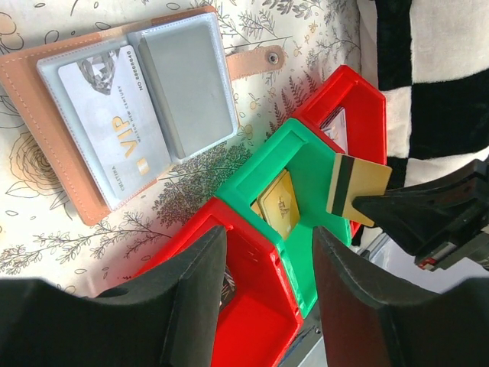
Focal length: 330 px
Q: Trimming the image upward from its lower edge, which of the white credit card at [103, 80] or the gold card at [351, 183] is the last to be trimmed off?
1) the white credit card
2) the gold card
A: 1)
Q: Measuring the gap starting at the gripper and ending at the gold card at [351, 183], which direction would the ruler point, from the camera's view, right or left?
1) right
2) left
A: 1)
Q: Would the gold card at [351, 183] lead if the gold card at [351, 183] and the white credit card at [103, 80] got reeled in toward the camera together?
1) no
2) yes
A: 1)
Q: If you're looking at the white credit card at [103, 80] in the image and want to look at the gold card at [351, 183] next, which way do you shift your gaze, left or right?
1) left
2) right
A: 2)
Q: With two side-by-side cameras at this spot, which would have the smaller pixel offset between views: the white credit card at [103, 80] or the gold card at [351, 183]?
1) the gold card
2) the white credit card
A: 1)
